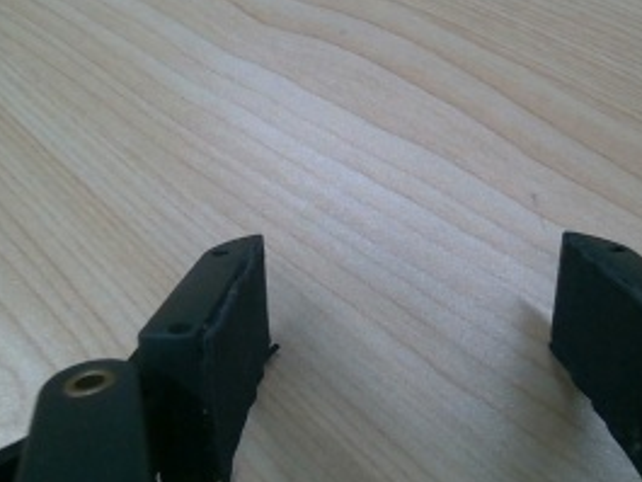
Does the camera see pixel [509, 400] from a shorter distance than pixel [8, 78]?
Yes.
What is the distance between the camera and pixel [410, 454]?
0.095 metres.
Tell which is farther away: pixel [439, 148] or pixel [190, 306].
Pixel [439, 148].
